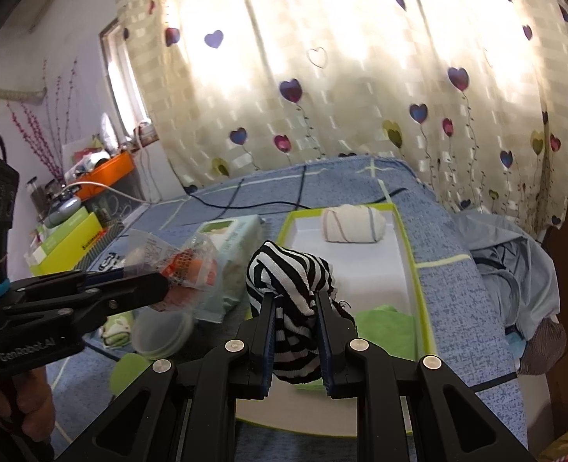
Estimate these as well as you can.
The green-rimmed tray at pixel (405, 246) appears at a camera distance of 9.4 inches.
Between point (295, 335) and the rolled cream cloth at pixel (352, 223), the object deeper in the scene is the rolled cream cloth at pixel (352, 223).
Point (432, 398) appears at a camera distance of 1.8 inches.
Relative to the camera, point (310, 80) sits at a depth of 18.4 inches.
